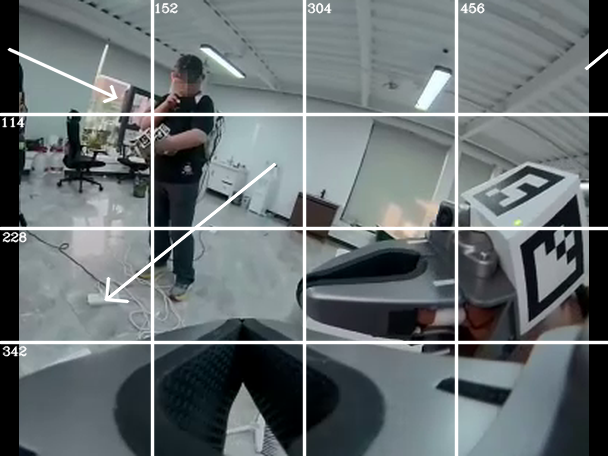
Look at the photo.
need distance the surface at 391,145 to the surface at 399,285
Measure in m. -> 5.03
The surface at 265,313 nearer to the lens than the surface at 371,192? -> yes
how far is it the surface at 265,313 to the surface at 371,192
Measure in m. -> 3.72
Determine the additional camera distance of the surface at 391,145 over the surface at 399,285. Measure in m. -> 4.38
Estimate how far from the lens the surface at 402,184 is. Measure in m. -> 4.62
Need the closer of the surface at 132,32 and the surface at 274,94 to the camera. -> surface at 132,32
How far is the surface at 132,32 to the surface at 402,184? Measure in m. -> 6.09
